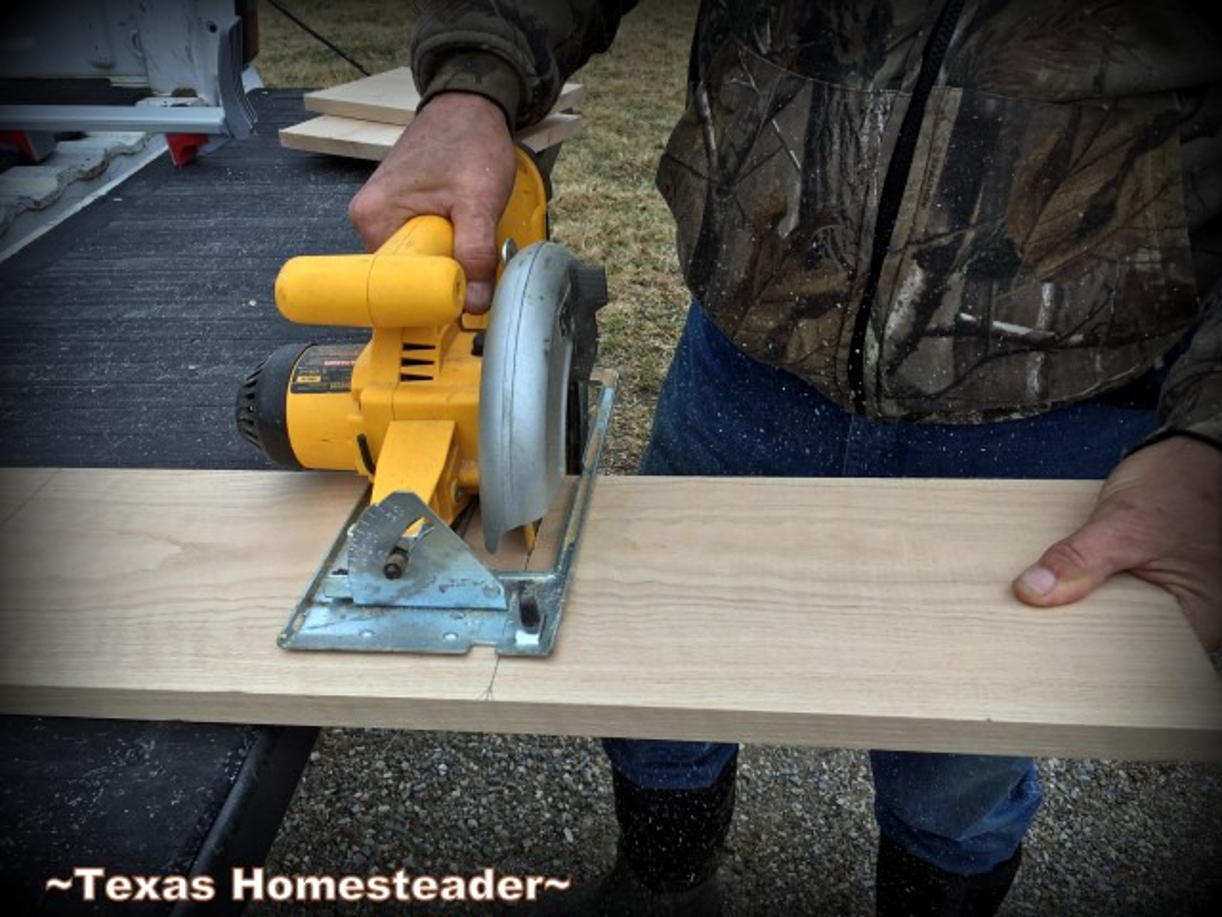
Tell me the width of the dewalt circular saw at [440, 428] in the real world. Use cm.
About 21.7 cm.
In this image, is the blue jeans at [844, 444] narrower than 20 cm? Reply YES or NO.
NO.
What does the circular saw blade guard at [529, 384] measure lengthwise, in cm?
About 17.6 cm.
